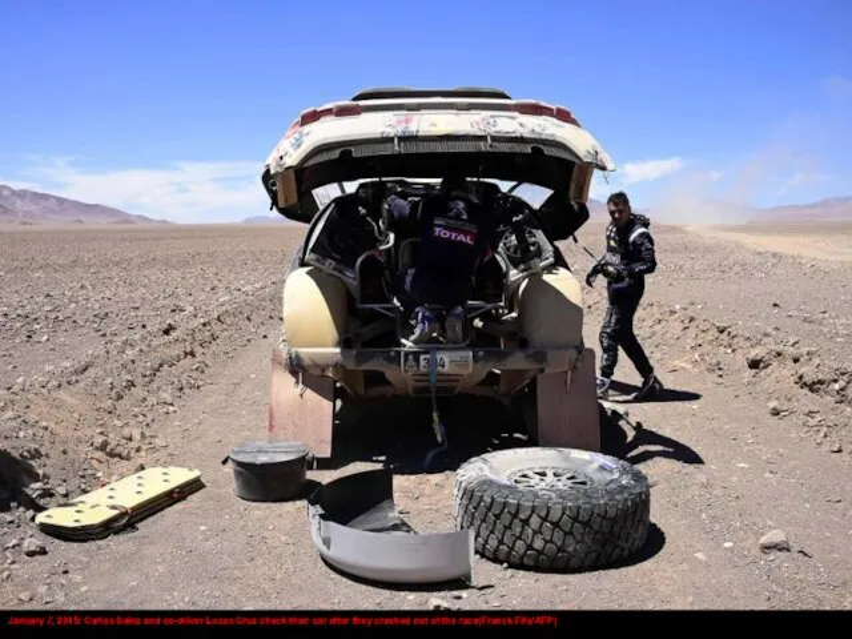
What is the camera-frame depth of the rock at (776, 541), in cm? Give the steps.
Opposite edges: (758, 543), (790, 543)
Real size across the line of sight ~ 16.4 cm
Apparent size = 790 - 758 = 32 px
Focal length ~ 910 px
Distance from the camera = focal length * real size / apparent size = 910 * 16.4 / 32 = 466.4 cm
